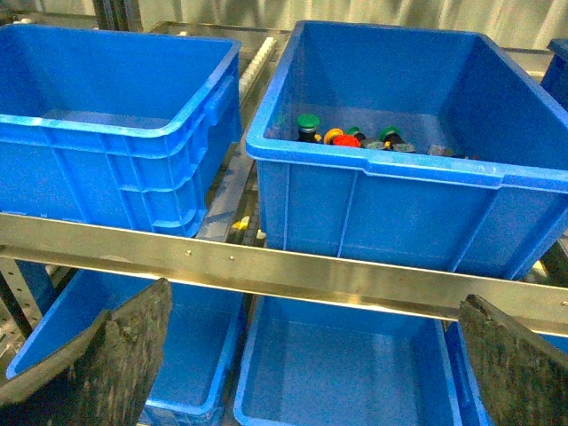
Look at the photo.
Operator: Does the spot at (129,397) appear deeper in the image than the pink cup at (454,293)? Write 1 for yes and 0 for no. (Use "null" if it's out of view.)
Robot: null
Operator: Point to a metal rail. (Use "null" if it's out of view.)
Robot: (293,271)
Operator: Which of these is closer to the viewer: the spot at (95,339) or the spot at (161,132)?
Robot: The spot at (95,339) is the nearer one.
